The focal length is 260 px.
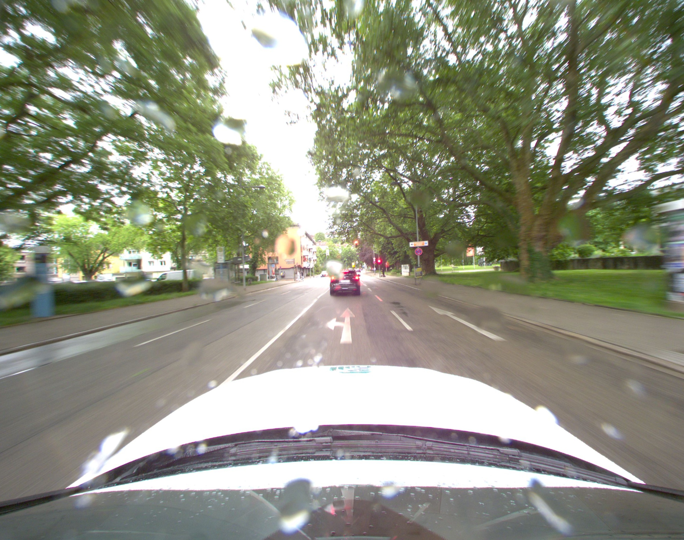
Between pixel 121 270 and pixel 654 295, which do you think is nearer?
pixel 654 295

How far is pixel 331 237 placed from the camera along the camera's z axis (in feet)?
108

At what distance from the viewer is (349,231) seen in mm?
35122

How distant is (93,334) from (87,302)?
851 cm

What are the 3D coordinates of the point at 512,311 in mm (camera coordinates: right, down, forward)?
(5310, 1371, 8210)

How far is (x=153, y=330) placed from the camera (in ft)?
24.8

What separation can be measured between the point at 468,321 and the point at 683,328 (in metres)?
4.06

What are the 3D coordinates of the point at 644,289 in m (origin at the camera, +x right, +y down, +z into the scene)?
(11.19, 0.80, 9.61)

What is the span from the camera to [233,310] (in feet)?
36.4

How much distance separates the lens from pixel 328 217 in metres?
33.3

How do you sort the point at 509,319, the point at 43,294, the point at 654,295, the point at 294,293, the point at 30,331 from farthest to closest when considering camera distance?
the point at 294,293 → the point at 43,294 → the point at 654,295 → the point at 30,331 → the point at 509,319

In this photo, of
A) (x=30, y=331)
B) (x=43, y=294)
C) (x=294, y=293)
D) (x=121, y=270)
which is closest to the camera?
(x=30, y=331)

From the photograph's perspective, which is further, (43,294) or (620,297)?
(43,294)

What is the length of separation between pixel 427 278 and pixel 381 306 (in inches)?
695

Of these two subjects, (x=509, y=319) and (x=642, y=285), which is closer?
(x=509, y=319)

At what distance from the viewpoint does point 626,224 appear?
707 inches

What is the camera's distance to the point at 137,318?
32.8 feet

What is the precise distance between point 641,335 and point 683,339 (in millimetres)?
509

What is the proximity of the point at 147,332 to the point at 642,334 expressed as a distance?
39.3 feet

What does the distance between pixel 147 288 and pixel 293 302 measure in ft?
43.2

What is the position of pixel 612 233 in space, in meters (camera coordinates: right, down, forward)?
(17.43, -2.25, 16.77)

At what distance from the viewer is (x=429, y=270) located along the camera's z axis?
31891mm

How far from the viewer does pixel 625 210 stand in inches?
651
